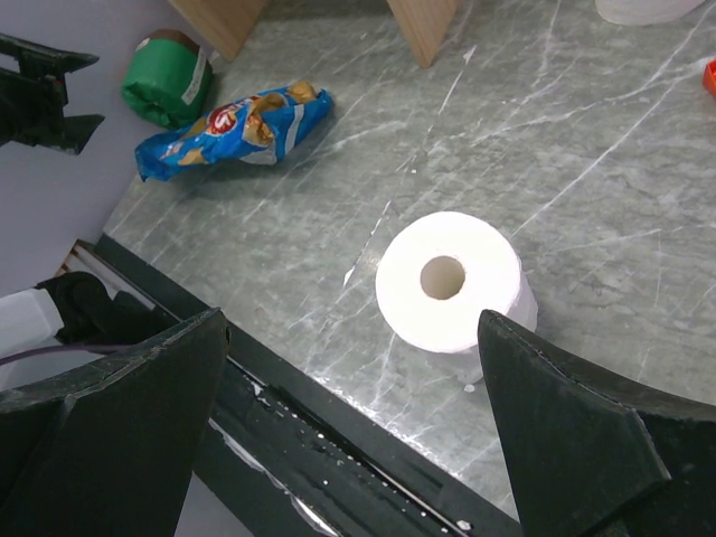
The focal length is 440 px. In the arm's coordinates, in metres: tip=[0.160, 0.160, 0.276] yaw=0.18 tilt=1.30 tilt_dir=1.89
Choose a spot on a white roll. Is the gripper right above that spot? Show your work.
White roll: at (449, 267)
Spot straight below the gripper: (509, 398)
Gap right in the picture ≈ -0.016 m
Gap up in the picture ≈ 0.086 m
Picture right, in the arm's axes = (cos(yaw), sin(yaw)) = (cos(0.18), sin(0.18)) = (0.984, 0.179)
Picture up, in the arm's axes = (-sin(yaw), cos(yaw)) = (-0.179, 0.984)
Move = gap right × picture right + gap up × picture up = -0.016 × (0.984, 0.179) + 0.086 × (-0.179, 0.984) = (-0.031, 0.082) m
New position = tip + move = (0.160, 0.160) + (-0.031, 0.082) = (0.129, 0.242) m
Length of the move = √((-0.031)² + 0.082²) = 0.088 m
Lined up (within 0.02 m)? 0.088 ≥ 0.02, so no
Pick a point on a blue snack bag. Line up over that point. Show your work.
Blue snack bag: at (254, 129)
Spot straight below the gripper: (509, 398)
Gap right in the picture ≈ -0.221 m
Gap up in the picture ≈ 0.289 m
Picture right, in the arm's axes = (cos(yaw), sin(yaw)) = (cos(0.18), sin(0.18)) = (0.984, 0.179)
Picture up, in the arm's axes = (-sin(yaw), cos(yaw)) = (-0.179, 0.984)
Move = gap right × picture right + gap up × picture up = -0.221 × (0.984, 0.179) + 0.289 × (-0.179, 0.984) = (-0.269, 0.245) m
New position = tip + move = (0.160, 0.160) + (-0.269, 0.245) = (-0.109, 0.405) m
Length of the move = √((-0.269)² + 0.245²) = 0.364 m
Lined up to begin with (within 0.02 m)? 0.364 ≥ 0.02, so no
